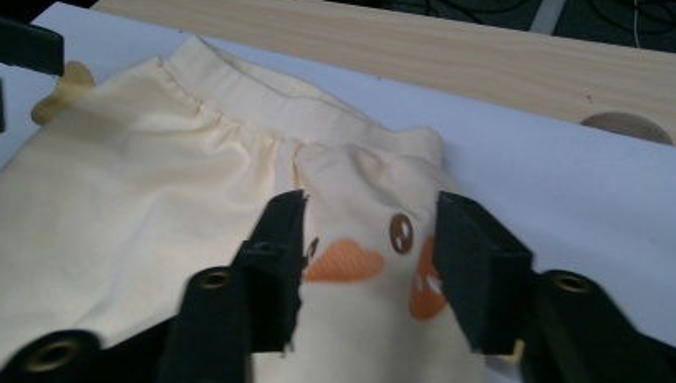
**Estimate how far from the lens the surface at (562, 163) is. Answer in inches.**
7.6 inches.

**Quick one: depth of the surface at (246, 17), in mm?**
347 millimeters.

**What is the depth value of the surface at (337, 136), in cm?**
18.5 centimeters.

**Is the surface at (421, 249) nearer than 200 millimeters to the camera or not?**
Yes.

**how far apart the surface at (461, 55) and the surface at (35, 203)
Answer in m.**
0.303 meters.

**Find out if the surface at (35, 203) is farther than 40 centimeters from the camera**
No.

